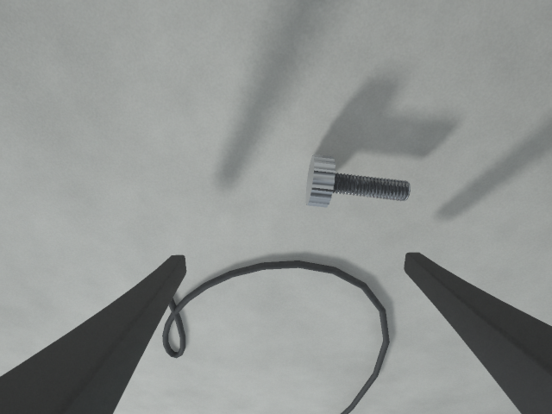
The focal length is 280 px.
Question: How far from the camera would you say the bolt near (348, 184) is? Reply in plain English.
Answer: Depth: 10.3 centimeters.

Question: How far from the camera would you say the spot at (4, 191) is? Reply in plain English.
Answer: Depth: 12.9 centimeters.

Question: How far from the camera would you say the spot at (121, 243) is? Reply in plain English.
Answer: Depth: 14.4 centimeters.

